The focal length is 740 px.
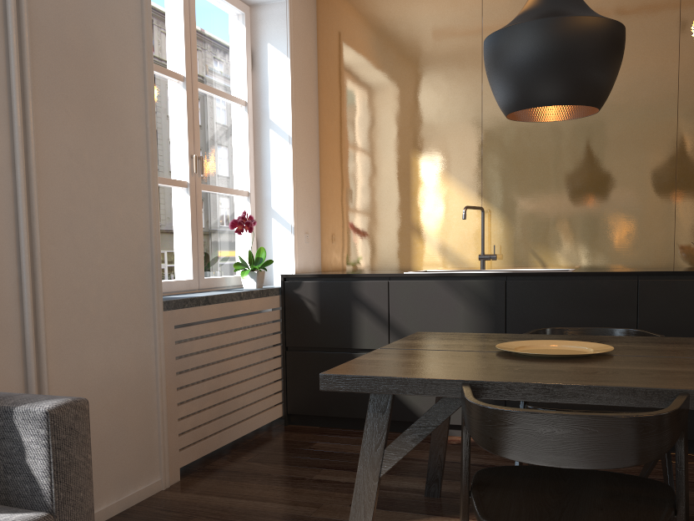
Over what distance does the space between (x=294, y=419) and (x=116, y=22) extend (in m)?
2.38

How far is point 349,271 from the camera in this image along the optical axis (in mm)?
4616

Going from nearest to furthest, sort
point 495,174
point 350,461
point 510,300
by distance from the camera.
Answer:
point 350,461 < point 510,300 < point 495,174

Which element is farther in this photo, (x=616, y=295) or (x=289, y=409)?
(x=289, y=409)

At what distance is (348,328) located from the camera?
13.5 feet

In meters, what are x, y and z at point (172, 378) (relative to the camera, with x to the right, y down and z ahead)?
(-0.77, 0.52, 3.18)

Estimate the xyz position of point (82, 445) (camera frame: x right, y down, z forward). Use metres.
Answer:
(-0.66, 0.46, 1.79)

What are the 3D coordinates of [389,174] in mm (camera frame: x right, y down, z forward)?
(267, -545, 4767)

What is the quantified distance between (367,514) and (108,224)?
154 cm

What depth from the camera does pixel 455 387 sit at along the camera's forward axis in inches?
72.6

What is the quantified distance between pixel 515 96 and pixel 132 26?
5.34 feet

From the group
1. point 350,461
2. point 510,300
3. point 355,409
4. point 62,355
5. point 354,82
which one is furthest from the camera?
point 354,82

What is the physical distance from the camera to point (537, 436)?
1.50m

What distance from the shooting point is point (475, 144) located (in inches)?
180

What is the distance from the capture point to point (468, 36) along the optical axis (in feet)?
15.1

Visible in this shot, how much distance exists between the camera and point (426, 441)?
387 cm

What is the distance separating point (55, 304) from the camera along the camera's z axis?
2.53m

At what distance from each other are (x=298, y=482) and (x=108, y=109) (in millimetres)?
1728

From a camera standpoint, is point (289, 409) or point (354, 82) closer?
point (289, 409)

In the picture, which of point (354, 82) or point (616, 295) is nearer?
point (616, 295)

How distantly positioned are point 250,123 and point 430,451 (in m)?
2.41

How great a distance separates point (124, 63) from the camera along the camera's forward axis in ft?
9.69

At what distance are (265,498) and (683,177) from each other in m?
2.91
